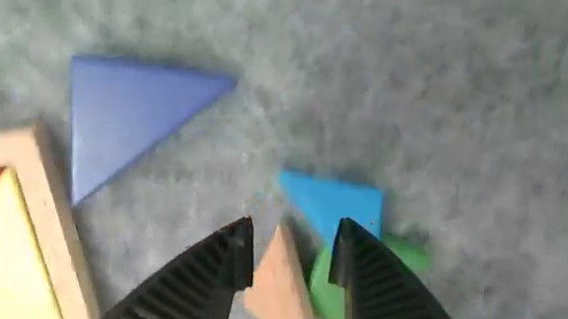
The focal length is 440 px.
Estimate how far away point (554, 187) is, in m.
0.152
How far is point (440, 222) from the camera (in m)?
0.155
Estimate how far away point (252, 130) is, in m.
0.145
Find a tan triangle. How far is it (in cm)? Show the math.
Pixel: (281, 294)
Edges: (246, 309), (308, 292)
Apparent span = sqrt((308 - 246)^2 + (309 - 292)^2) = 64 px
Physical span: about 2.3 cm
Distance from the camera = focal length * physical span / apparent span = 440 * 2.3 / 64 = 15.8 cm
